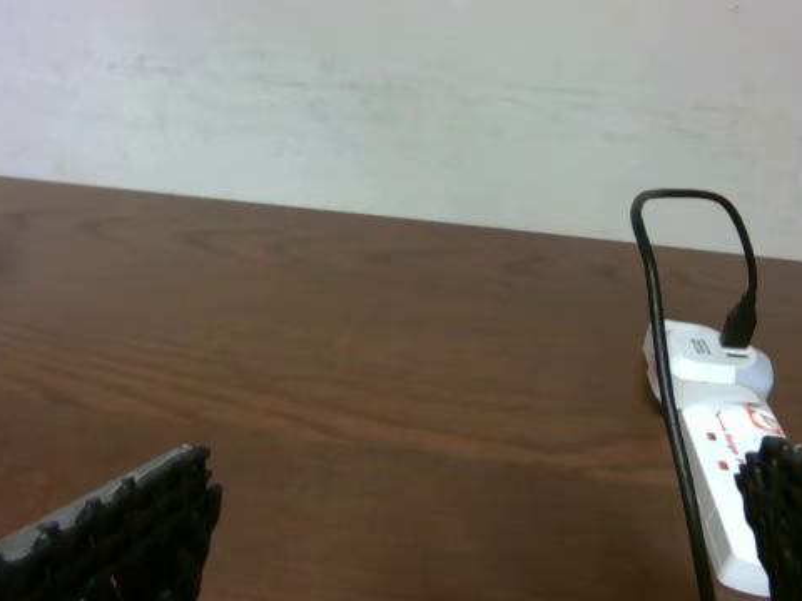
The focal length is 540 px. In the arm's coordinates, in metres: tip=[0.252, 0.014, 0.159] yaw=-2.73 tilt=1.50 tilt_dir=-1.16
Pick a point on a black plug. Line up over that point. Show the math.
Black plug: at (744, 326)
Spot straight below the gripper: below the image
Offset right in the image: about 0.173 m
Offset up in the image: about 0.216 m
Image right, in the arm's axes = (cos(yaw), sin(yaw)) = (cos(-2.73), sin(-2.73)) = (-0.916, -0.400)
Image up, in the arm's axes = (-sin(yaw), cos(yaw)) = (0.400, -0.916)
Move = offset right * image right + offset up * image up = 0.173 * (-0.916, -0.400) + 0.216 * (0.400, -0.916) = (-0.072, -0.267) m
New position = tip + move = (0.252, 0.014) + (-0.072, -0.267) = (0.180, -0.253) m
Distance to move = sqrt((-0.072)^2 + (-0.267)^2) = 0.277 m
Lined up before the move (within 0.02 m)? 0.277 >= 0.02, so no
